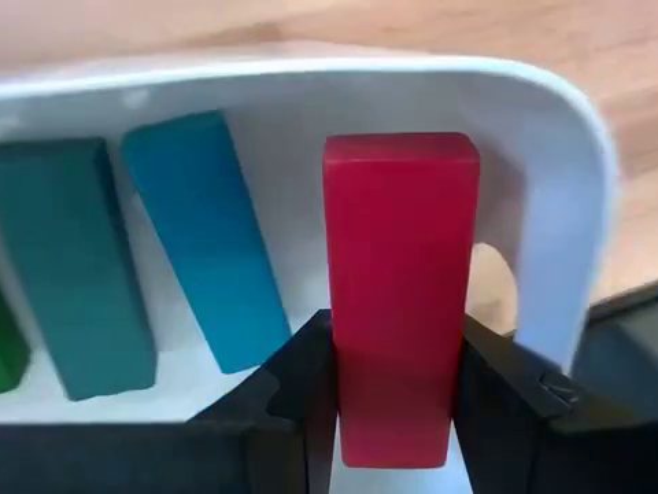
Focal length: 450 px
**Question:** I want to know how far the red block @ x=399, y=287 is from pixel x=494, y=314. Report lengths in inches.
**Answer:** 4.8

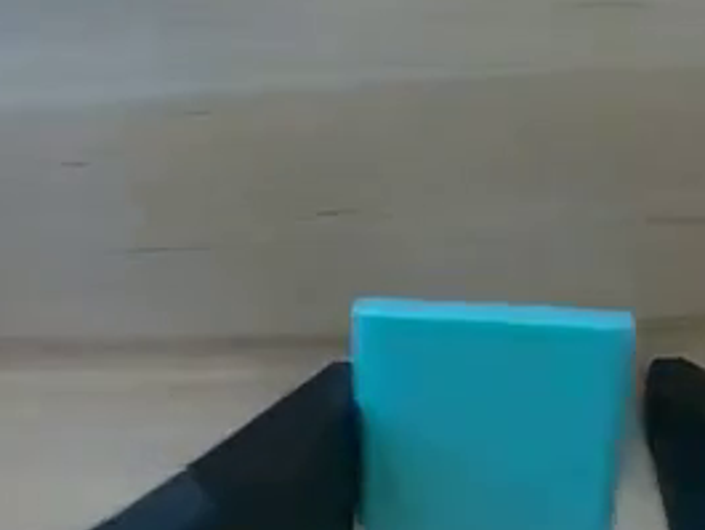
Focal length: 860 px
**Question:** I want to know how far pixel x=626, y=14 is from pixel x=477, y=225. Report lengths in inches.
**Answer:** 1.1

